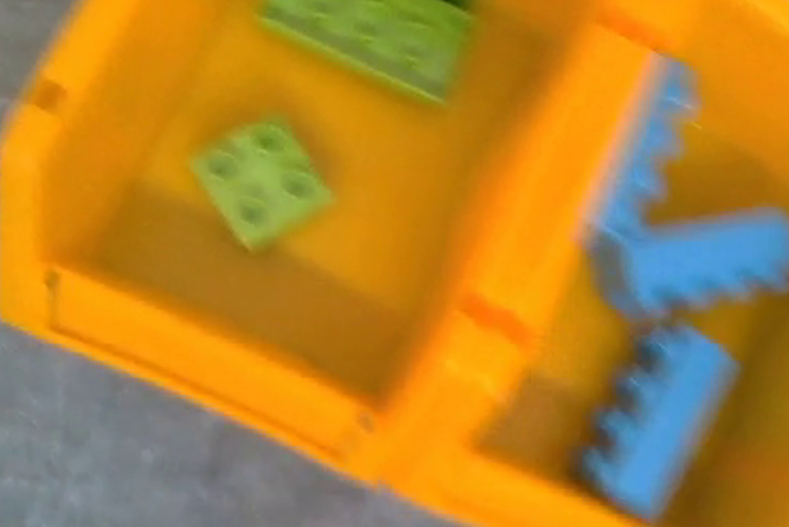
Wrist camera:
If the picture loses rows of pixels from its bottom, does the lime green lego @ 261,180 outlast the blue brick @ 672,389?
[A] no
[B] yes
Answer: B
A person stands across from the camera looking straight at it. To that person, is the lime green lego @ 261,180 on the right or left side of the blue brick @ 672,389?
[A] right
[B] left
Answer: A
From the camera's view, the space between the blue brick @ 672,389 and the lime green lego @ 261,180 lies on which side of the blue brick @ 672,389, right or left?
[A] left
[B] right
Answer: A
